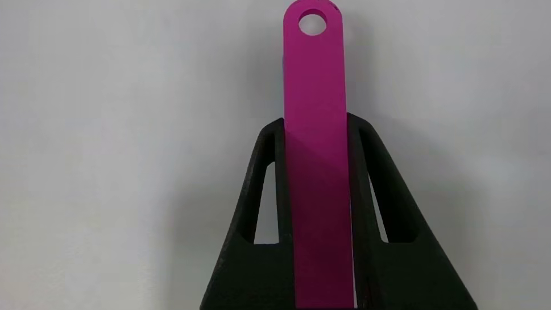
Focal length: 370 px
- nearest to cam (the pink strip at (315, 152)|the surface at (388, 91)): The pink strip at (315, 152).
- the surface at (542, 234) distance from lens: 136 millimeters.
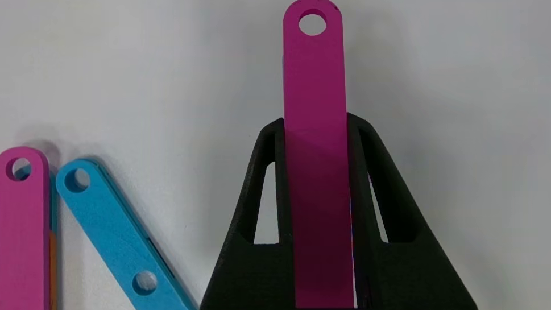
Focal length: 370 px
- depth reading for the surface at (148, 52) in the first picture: 141 millimeters.
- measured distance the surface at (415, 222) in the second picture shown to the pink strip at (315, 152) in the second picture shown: 42 millimeters.
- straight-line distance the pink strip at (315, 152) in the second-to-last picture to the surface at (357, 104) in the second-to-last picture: 35 millimeters.
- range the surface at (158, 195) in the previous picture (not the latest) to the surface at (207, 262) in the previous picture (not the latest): 29 millimeters.
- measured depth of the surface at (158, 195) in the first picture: 133 millimeters.
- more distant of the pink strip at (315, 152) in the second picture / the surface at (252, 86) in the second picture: The surface at (252, 86) in the second picture.
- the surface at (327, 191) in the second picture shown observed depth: 119 millimeters.
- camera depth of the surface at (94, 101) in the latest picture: 164 millimeters.
